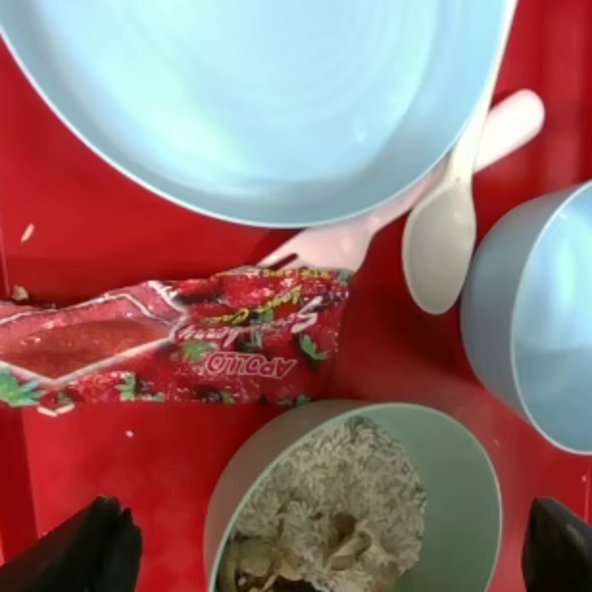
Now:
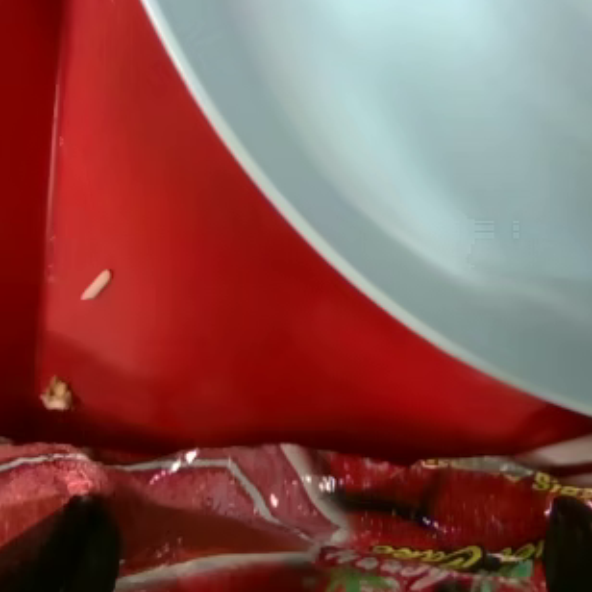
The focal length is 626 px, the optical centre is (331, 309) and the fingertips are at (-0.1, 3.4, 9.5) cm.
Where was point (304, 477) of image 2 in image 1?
[162, 292]
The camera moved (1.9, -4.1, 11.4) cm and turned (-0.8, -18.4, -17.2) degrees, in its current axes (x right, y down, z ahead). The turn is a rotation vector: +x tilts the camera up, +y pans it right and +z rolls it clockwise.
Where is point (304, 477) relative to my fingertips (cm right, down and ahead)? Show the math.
Same point in image 1: (162, 292)
Lens distortion: small
With the camera's turn undone = (162, 292) rotated by (0.8, 18.4, 17.2) degrees = (377, 266)
Disparity in y = 266 - 477 = -211 px
Pixels from centre = 266 - 309 = -43 px
Depth = (focal length · move down - pixels from centre · move ahead) / disparity = (626 · (-4.1) - (-43) · 11.4) / (-211) = (-2566.6 - (-490.2)) / (-211) = -2076.4 / (-211) = 9.8 cm
Right of the camera = (x - centre x) · depth / focal length = (304 - 331) · 9.8 / 626 = -0.4 cm
Down from the camera = (y - centre y) · depth / focal length = (477 - 309) · 9.8 / 626 = 2.6 cm
From the fingertips = (right, down, depth) - fingertips = (-0.4, 2.6, 9.8) - (-0.1, 3.4, 9.5) = (-0.3, -0.8, 0.3) cm
Between the fingers? maybe
